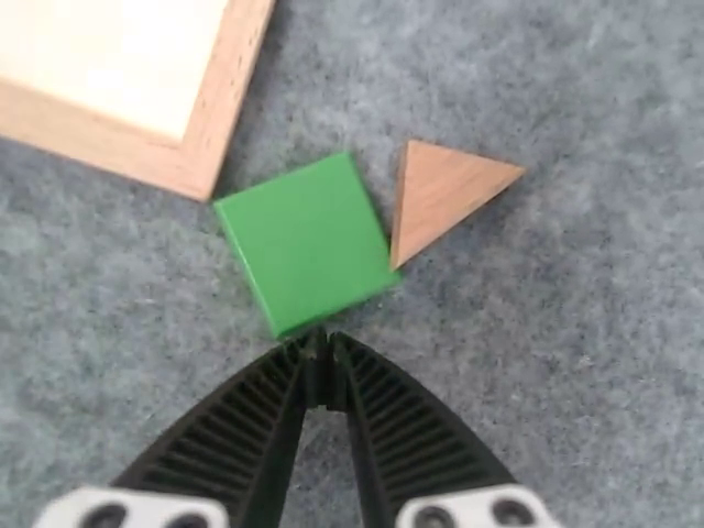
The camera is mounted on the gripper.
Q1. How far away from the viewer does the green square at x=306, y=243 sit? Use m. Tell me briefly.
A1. Relative to the camera, the green square at x=306, y=243 sits at a depth of 0.119 metres.

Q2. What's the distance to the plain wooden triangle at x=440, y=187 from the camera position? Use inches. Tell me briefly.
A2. The plain wooden triangle at x=440, y=187 has a depth from the camera of 5.0 inches.

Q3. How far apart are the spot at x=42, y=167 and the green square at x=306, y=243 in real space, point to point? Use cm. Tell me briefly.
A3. The straight-line distance between the spot at x=42, y=167 and the green square at x=306, y=243 is 6.3 centimetres.

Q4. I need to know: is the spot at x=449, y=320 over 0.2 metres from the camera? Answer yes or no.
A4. No

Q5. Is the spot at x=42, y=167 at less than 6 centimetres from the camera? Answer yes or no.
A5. No

